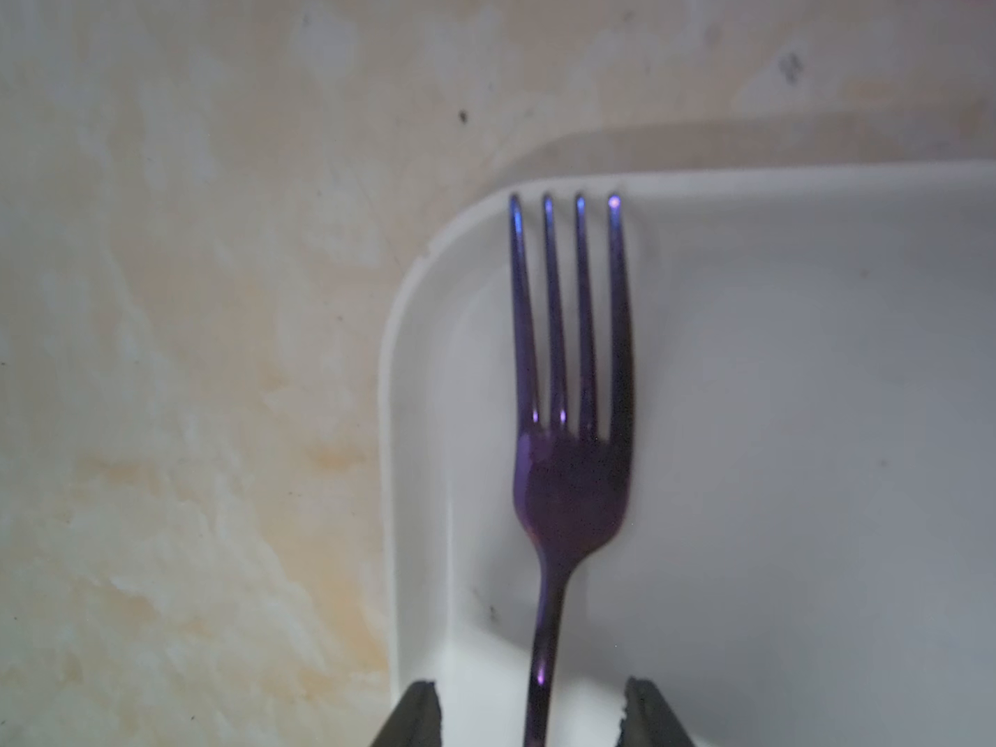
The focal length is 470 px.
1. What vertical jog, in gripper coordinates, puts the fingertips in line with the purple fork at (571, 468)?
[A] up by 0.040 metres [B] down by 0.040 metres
A
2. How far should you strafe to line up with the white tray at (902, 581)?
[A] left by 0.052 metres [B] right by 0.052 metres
B
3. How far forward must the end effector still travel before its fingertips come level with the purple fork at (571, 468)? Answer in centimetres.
1.1 centimetres
